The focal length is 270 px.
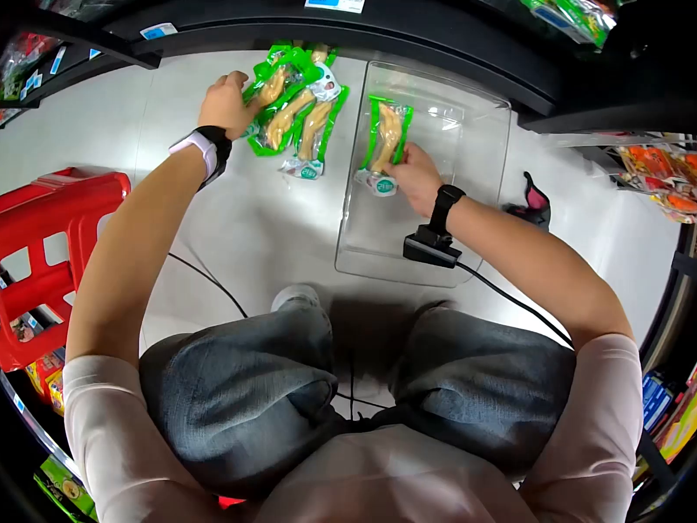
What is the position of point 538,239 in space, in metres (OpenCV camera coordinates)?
(0.183, -0.019, 0.210)

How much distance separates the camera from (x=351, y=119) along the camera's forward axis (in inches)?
17.23

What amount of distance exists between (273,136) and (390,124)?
19.1 centimetres

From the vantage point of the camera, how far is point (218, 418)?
135 millimetres

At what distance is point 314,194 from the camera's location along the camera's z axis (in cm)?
45.6

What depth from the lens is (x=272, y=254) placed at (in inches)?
19.10

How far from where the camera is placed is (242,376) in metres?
0.183

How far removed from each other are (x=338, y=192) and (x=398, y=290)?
0.685 ft

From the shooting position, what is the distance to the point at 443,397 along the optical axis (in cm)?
21.8

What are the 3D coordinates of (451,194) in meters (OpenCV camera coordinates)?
(0.121, -0.077, 0.289)

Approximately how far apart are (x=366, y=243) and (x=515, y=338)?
0.962ft

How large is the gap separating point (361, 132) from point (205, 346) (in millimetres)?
400

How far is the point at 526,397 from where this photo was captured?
0.164 m

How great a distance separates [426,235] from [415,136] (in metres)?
0.225

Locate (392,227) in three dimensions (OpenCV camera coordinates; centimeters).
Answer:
(7.7, -5.9, 46.3)

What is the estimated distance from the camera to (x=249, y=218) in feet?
1.521

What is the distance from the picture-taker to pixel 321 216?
46.7cm
